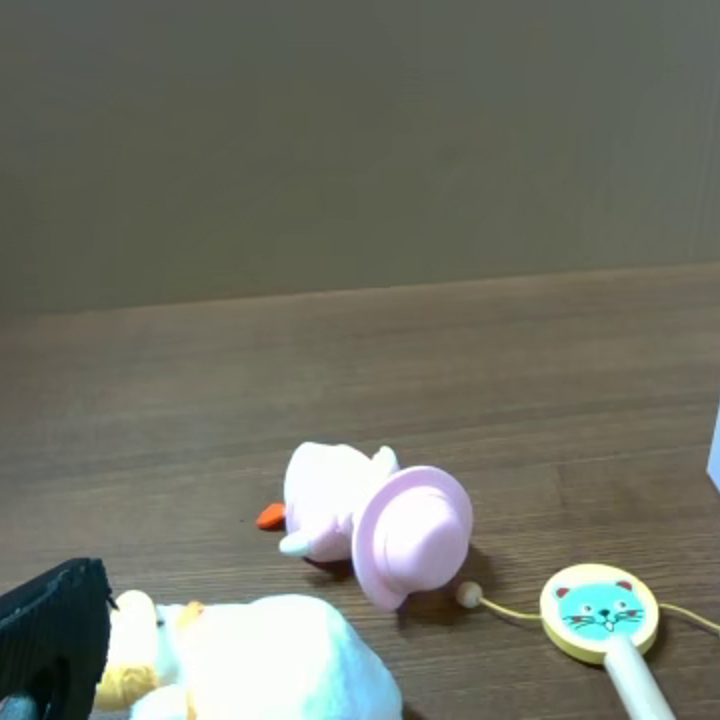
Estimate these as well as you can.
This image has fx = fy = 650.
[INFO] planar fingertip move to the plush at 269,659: Left by 5.0 centimeters, then down by 10.7 centimeters.
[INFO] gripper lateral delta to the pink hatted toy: Left by 2.1 centimeters.
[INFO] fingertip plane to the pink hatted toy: 15.2 centimeters.
